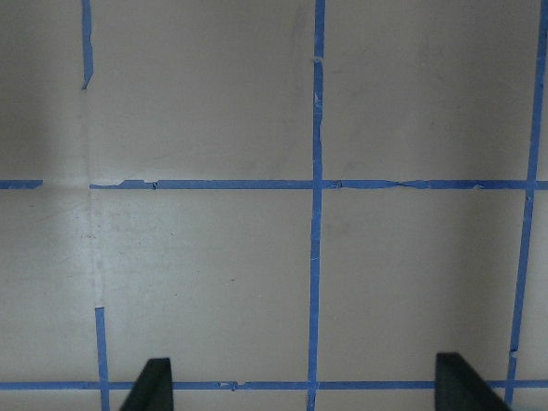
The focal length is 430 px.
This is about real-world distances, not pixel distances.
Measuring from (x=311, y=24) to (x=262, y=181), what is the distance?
6.81 inches

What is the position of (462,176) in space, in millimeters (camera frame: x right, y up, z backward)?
(210, 32, -485)

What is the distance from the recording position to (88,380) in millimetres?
510

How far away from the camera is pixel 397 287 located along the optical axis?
1.649 feet

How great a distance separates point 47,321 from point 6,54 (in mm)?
299

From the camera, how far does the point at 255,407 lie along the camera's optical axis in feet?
1.708

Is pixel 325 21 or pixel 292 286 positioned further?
pixel 292 286

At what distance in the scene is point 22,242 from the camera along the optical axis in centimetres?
48.4

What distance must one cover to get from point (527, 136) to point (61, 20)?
0.517 meters

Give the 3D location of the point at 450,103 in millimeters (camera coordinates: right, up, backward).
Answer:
(191, 110, -473)

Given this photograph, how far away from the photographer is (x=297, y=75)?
46.5 centimetres

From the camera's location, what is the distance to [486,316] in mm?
510

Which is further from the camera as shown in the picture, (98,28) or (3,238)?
(3,238)

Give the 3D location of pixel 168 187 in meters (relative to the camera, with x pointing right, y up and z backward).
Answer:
(-0.117, 0.020, -0.479)

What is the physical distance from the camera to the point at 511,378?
52.3 centimetres

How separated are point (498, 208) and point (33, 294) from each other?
53.9 centimetres

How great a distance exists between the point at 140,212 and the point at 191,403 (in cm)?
23.8

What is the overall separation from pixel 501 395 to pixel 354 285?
23.2cm

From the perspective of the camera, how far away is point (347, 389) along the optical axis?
52.0 centimetres

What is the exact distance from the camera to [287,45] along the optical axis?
46.0 cm
